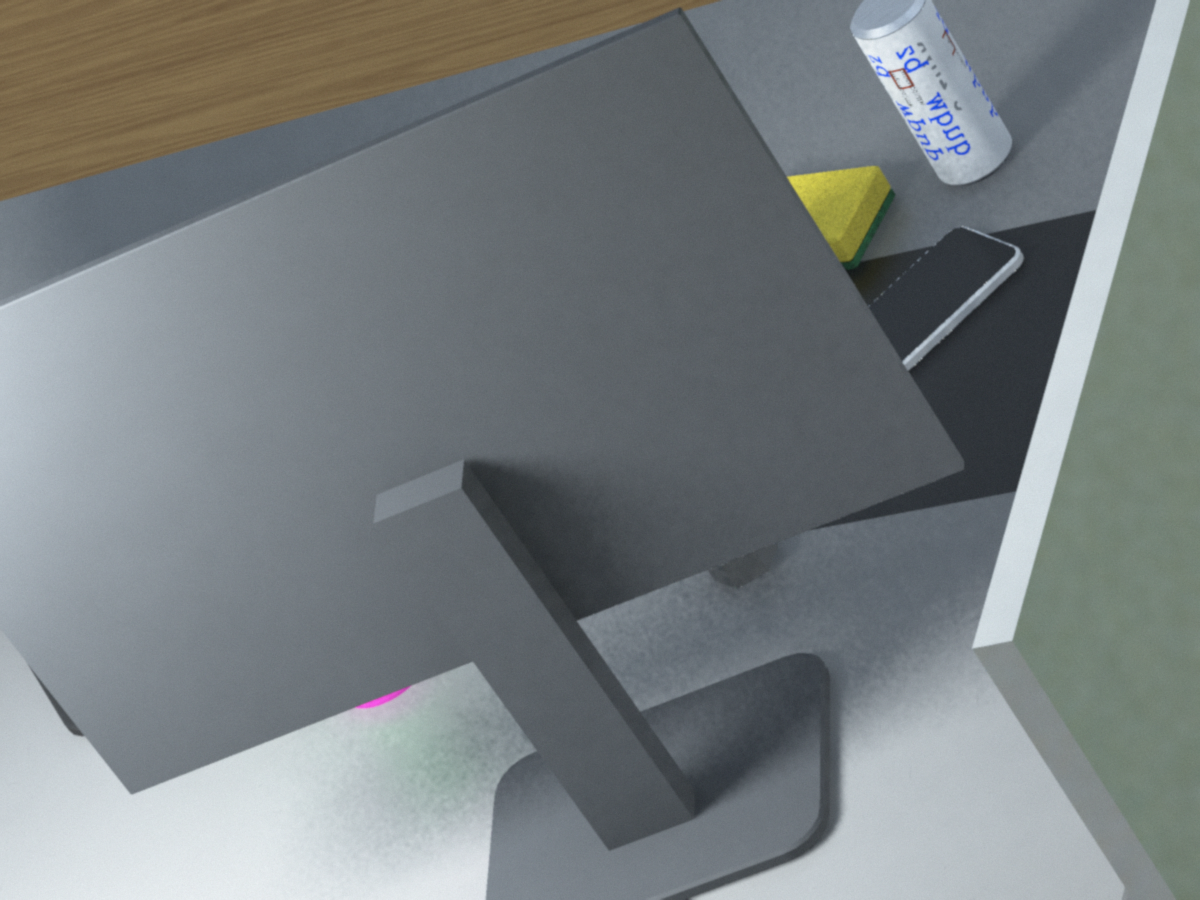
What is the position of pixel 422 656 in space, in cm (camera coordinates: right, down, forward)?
(-10.0, 11.6, 282.3)

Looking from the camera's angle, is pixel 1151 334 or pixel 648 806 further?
pixel 648 806

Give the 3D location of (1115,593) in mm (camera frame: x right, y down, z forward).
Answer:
(236, 66, 2296)

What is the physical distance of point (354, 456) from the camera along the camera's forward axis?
2.737m

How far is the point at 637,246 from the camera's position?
2.642 metres

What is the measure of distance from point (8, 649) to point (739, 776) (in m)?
0.710

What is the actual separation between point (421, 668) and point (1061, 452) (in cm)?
64.2

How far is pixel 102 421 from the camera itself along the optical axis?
2.729 metres

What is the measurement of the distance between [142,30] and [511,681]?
3.020 meters

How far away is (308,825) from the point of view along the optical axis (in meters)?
3.059

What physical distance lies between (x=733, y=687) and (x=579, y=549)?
20.0 cm

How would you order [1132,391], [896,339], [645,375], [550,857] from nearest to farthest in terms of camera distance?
1. [1132,391]
2. [645,375]
3. [550,857]
4. [896,339]

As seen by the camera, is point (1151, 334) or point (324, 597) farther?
point (324, 597)

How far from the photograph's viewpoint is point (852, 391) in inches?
106.13

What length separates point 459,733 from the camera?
10.010ft

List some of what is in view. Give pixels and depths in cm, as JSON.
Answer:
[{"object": "can", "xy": [933, 88], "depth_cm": 316.7}]

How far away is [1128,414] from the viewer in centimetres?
234.7

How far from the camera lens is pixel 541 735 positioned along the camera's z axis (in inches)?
111.07
